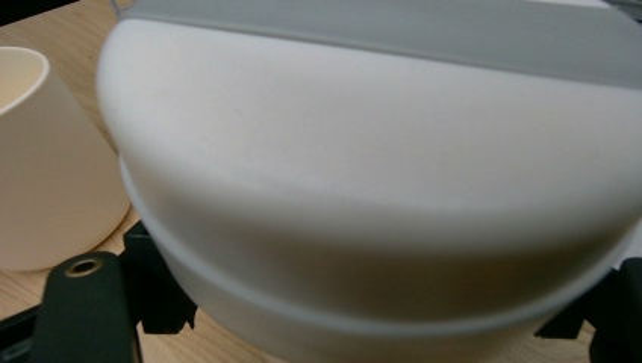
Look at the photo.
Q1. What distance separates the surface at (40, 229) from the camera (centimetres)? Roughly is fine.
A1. 16 centimetres

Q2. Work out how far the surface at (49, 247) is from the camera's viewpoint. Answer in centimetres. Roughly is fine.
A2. 17 centimetres

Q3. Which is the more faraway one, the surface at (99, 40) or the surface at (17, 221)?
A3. the surface at (99, 40)

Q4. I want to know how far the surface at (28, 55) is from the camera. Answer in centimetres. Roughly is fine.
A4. 16 centimetres

